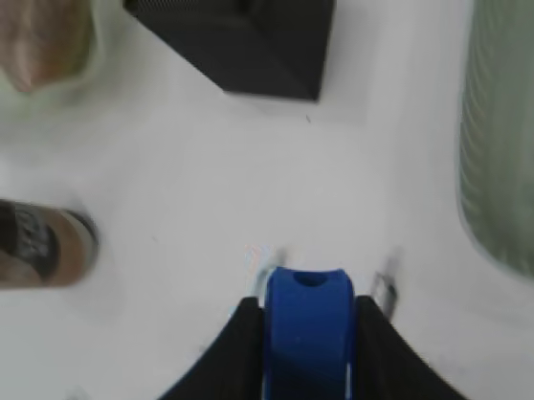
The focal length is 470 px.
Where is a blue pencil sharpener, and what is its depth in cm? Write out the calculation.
Location: (306, 359)
Edges: (264, 362), (352, 363)
Span in pixels = √((352 − 264)² + (363 − 362)²) = 88 px
Physical span ≈ 1.9 cm
Depth = focal length × physical span / span in pixels = 470 × 1.9 / 88 = 10.1 cm
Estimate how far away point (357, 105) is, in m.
0.31
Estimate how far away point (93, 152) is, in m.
0.37
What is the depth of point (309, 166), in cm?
31.5
